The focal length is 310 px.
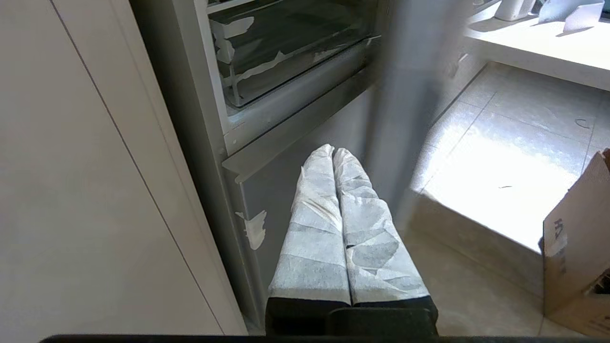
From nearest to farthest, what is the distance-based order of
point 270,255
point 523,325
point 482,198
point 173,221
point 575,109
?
1. point 173,221
2. point 270,255
3. point 523,325
4. point 482,198
5. point 575,109

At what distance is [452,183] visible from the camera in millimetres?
1557

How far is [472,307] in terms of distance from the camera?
1.114 metres

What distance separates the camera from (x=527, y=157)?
1.692 metres

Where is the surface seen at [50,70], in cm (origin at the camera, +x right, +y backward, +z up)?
(-23.6, -29.7, 9.6)

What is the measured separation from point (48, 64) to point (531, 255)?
158.1 centimetres

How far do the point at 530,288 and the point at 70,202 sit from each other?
1434 mm

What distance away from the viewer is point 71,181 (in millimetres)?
359

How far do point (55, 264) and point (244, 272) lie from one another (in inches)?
15.12

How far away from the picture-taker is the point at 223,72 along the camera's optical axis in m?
0.456

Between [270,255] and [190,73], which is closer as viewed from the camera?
[190,73]

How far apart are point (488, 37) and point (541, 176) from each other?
1197 mm

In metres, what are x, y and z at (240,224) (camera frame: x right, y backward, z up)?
(-0.111, -0.567, -0.094)

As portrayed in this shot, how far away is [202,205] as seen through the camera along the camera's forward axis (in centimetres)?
60.5

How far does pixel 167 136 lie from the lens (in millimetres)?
431

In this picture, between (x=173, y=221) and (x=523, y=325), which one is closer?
(x=173, y=221)

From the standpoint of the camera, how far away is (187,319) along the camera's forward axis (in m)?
0.677

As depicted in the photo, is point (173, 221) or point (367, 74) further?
point (367, 74)

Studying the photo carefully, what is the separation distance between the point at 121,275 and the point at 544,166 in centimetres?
194.6

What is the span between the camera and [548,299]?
3.586ft

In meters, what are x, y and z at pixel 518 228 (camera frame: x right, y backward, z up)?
(0.949, -1.357, -0.247)

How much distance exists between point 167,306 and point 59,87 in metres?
0.454

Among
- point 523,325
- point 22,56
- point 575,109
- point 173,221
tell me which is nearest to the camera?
point 22,56
